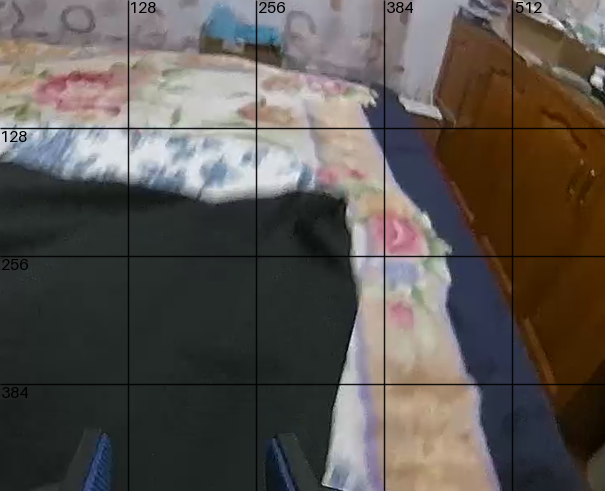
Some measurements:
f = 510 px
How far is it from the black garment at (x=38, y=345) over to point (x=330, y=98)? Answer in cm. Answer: 123.6 centimetres
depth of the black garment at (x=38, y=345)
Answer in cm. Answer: 18.6 centimetres
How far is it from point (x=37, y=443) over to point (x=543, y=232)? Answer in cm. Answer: 144.9 centimetres
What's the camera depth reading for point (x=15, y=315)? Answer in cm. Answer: 19.8 centimetres
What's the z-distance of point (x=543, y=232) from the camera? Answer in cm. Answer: 135.3 centimetres
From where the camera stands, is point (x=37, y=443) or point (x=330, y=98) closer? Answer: point (x=37, y=443)
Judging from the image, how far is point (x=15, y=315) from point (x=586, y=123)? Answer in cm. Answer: 139.9 centimetres
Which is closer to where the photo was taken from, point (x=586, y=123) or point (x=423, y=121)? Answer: point (x=586, y=123)
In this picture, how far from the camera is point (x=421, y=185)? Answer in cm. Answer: 104.5 centimetres
